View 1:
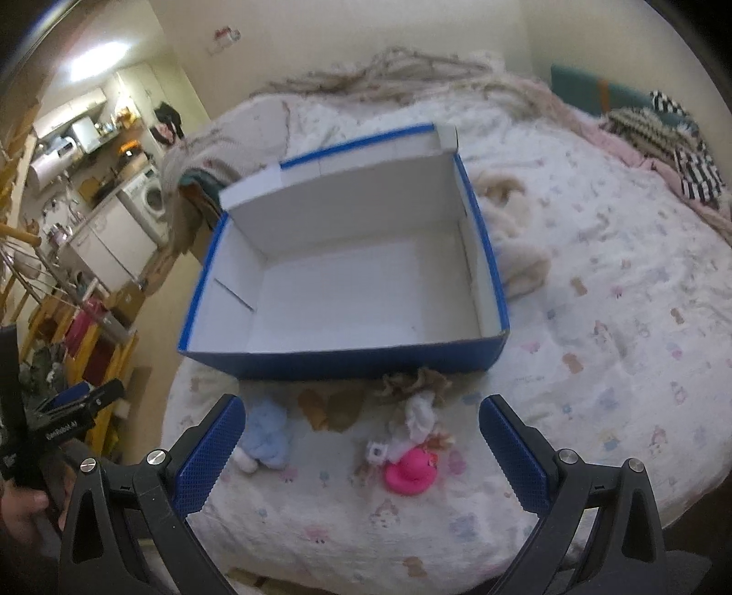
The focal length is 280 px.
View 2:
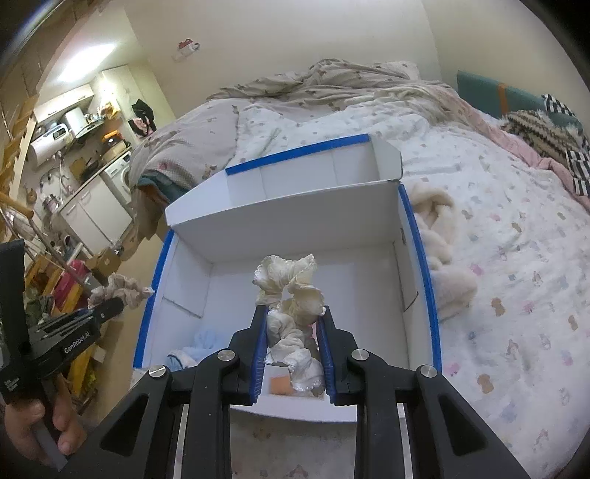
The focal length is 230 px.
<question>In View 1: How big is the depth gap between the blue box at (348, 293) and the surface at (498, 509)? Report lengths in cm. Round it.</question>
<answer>19 centimetres farther.</answer>
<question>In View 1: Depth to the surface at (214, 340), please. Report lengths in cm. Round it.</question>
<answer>33 centimetres, roughly.</answer>
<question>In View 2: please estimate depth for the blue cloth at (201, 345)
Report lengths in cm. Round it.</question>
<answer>30 centimetres.</answer>
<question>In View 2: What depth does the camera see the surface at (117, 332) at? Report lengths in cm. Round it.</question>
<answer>Close to 113 centimetres.</answer>
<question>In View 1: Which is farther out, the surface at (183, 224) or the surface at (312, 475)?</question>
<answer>The surface at (183, 224) is farther.</answer>
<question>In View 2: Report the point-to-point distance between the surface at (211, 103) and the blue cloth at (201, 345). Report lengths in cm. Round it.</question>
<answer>119 centimetres</answer>
